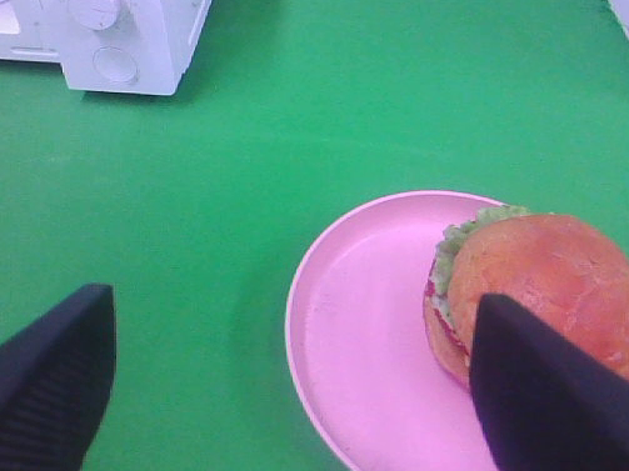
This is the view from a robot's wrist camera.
How much lateral travel brings the tool tip in line with the pink plate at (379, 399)?
4.9 cm right
In gripper-forward terms, how far away is the round button at (115, 64) from the tips?
41.3 cm
What is the separation between the fingertips and the burger?
21.3 cm
Please tell me the depth of the pink plate as seen from the camera.
35.6 cm
What lateral offset do the fingertips have to make up to be aligned with the round button at (115, 64)?
14.3 cm left
